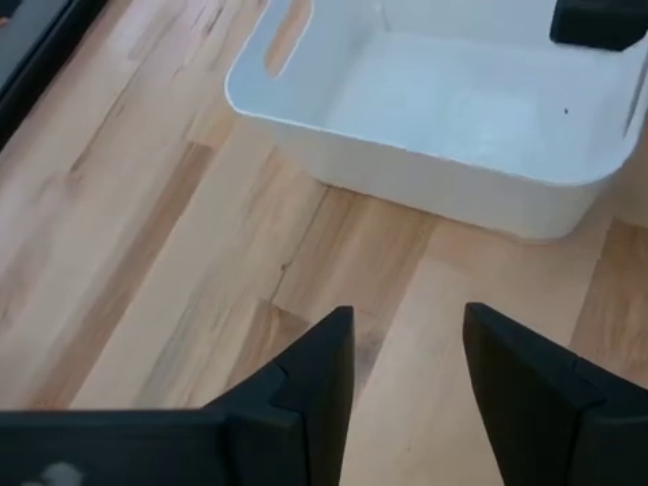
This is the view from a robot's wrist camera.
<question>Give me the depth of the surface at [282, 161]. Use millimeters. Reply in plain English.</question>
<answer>The surface at [282, 161] has a depth from the camera of 327 mm.</answer>
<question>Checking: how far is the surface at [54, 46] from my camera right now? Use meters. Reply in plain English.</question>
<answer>Looking through the camera, the surface at [54, 46] is about 0.482 m away.</answer>
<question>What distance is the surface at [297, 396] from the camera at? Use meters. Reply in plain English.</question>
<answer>The surface at [297, 396] has a depth from the camera of 0.063 m.</answer>
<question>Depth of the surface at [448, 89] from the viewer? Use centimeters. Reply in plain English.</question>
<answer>Along the camera's viewing axis, the surface at [448, 89] is 29.3 cm out.</answer>
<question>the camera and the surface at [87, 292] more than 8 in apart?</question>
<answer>yep</answer>
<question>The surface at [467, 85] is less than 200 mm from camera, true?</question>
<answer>nope</answer>
